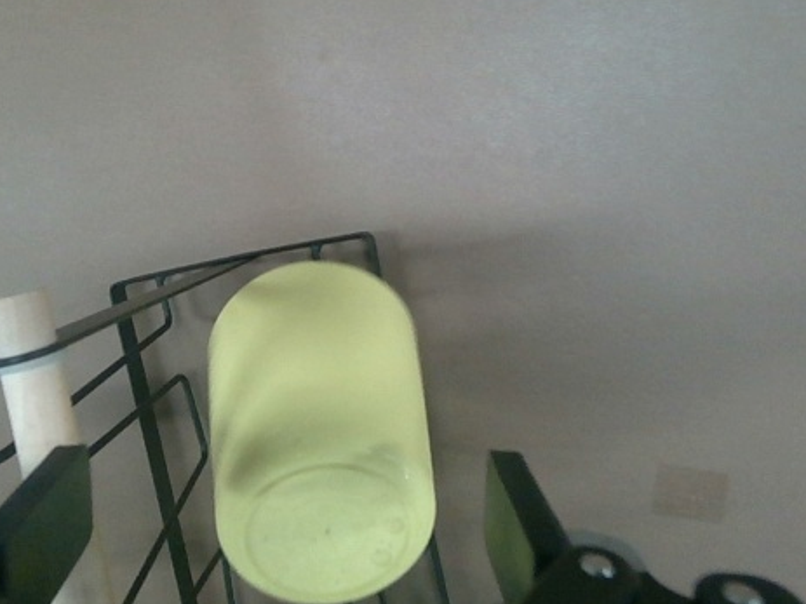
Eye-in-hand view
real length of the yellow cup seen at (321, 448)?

9.5 cm

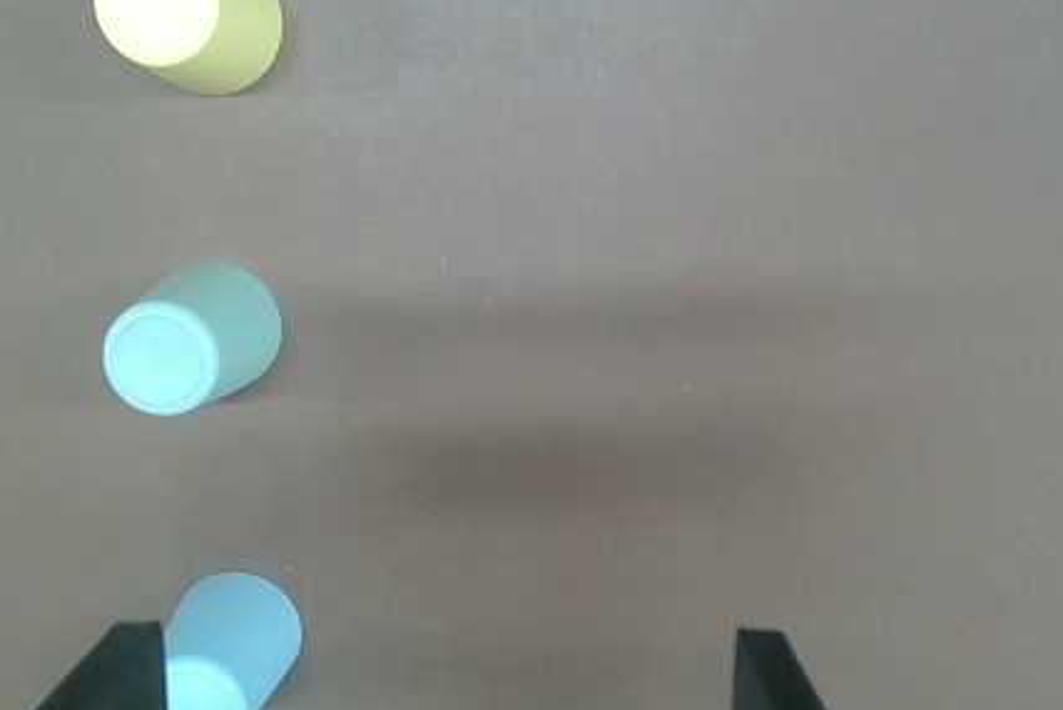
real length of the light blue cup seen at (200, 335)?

9.8 cm

